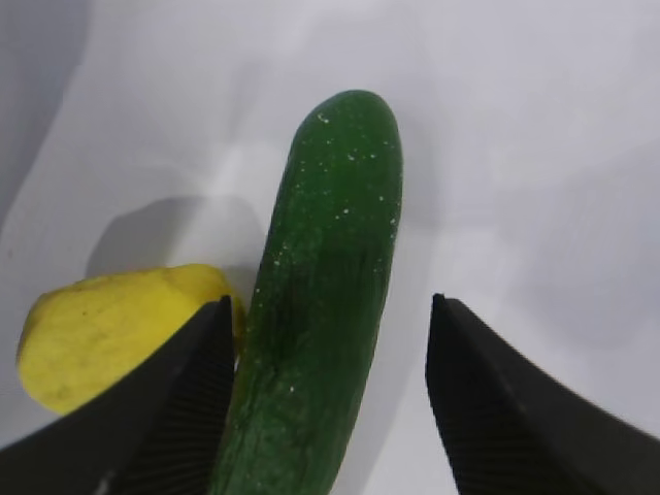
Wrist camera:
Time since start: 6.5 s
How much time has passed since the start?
6.5 seconds

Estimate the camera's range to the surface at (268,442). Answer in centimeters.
Roughly 13.5 cm.

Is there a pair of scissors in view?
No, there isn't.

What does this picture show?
It shows a robot gripper's dark fingers around a long green cucumber-like object, with a yellow object next to it on a pale surface.

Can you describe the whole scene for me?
A long, dark green cucumber-like object lies on a pale, smooth surface, with a lumpy yellow object beside it on the left. Two dark gripper fingers reach in from the bottom of the view, on either side of the green object. Soft shadows fall across the pale background.

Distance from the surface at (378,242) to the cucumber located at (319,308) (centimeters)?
Roughly 2.6 cm.

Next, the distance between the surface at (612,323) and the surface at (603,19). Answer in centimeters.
Roughly 10.6 cm.

